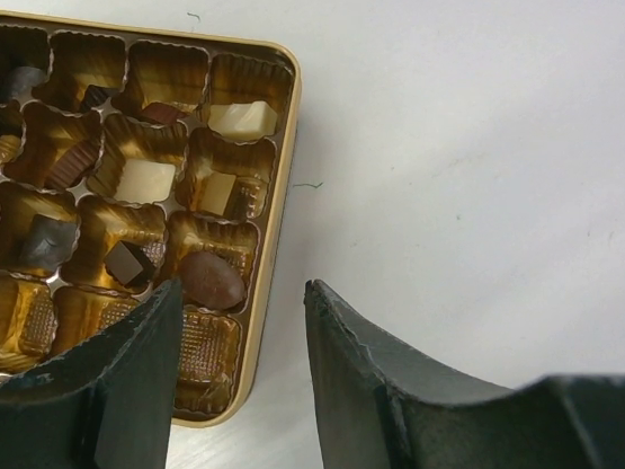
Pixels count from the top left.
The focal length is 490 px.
If this image were projected onto a see-through screen, is the small shiny dimpled tray near (99, 169) on the left or right for viewers on the projector's side? Answer: left
Which side of the frame should the arm head for if it wants to avoid the chocolate near (128, 265): right or left? Answer: right
